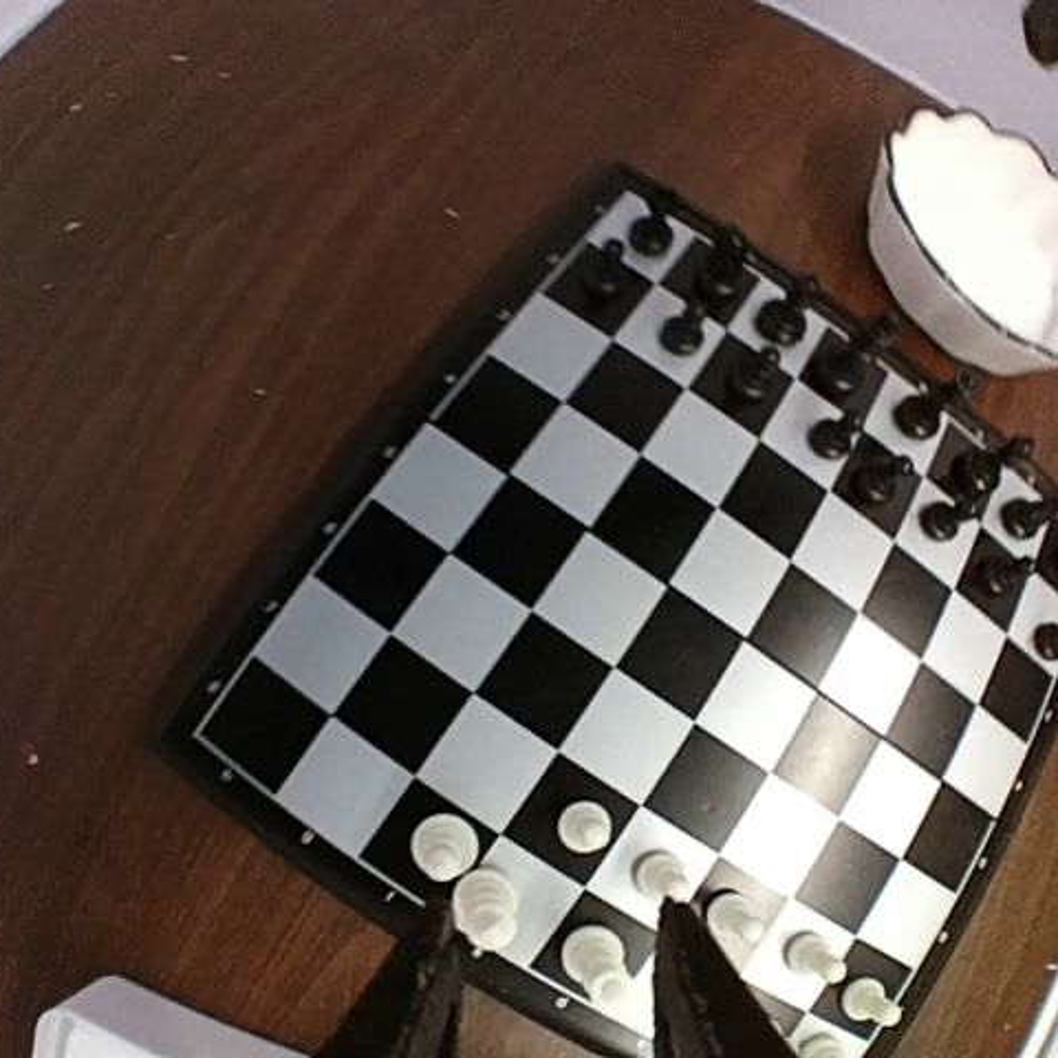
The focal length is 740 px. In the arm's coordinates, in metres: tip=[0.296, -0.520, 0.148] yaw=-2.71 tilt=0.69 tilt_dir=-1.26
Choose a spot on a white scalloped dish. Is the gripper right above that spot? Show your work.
White scalloped dish: pixel (988, 252)
Spot straight below the gripper: (517, 830)
Error right in the picture: about 0.228 m
Error up in the picture: about 0.248 m
Picture right, in the arm's axes = (cos(yaw), sin(yaw)) = (cos(-2.71), sin(-2.71)) = (-0.908, -0.418)
Picture up, in the arm's axes = (-sin(yaw), cos(yaw)) = (0.418, -0.908)
Move = error right * picture right + error up * picture up = 0.228 * (-0.908, -0.418) + 0.248 * (0.418, -0.908) = (-0.103, -0.320) m
New position = tip + move = (0.296, -0.520) + (-0.103, -0.320) = (0.193, -0.840) m
Length of the move = sqrt((-0.103)^2 + (-0.320)^2) = 0.336 m
Lined up (within 0.02 m)? 0.336 >= 0.02, so no
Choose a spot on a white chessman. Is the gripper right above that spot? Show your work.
White chessman: pixel (591, 953)
Spot straight below the gripper: (517, 830)
Error right in the picture: about 0.022 m
Error up in the picture: about -0.039 m
Picture right, in the arm's axes = (cos(yaw), sin(yaw)) = (cos(-2.71), sin(-2.71)) = (-0.908, -0.418)
Picture up, in the arm's axes = (-sin(yaw), cos(yaw)) = (0.418, -0.908)
Move = error right * picture right + error up * picture up = 0.022 * (-0.908, -0.418) + (-0.039) * (0.418, -0.908) = (-0.036, 0.026) m
New position = tip + move = (0.296, -0.520) + (-0.036, 0.026) = (0.260, -0.494) m
Length of the move = sqrt((-0.036)^2 + 0.026^2) = 0.044 m
Lined up (within 0.02 m)? 0.044 >= 0.02, so no
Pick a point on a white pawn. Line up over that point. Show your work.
White pawn: pixel (867, 1001)
Spot straight below the gripper: (517, 830)
Error right in the picture: about 0.119 m
Error up in the picture: about -0.068 m
Picture right, in the arm's axes = (cos(yaw), sin(yaw)) = (cos(-2.71), sin(-2.71)) = (-0.908, -0.418)
Picture up, in the arm's axes = (-sin(yaw), cos(yaw)) = (0.418, -0.908)
Move = error right * picture right + error up * picture up = 0.119 * (-0.908, -0.418) + (-0.068) * (0.418, -0.908) = (-0.136, 0.012) m
New position = tip + move = (0.296, -0.520) + (-0.136, 0.012) = (0.160, -0.508) m
Length of the move = sqrt((-0.136)^2 + 0.012^2) = 0.137 m
Already lined up (within 0.02 m)? 0.137 >= 0.02, so no
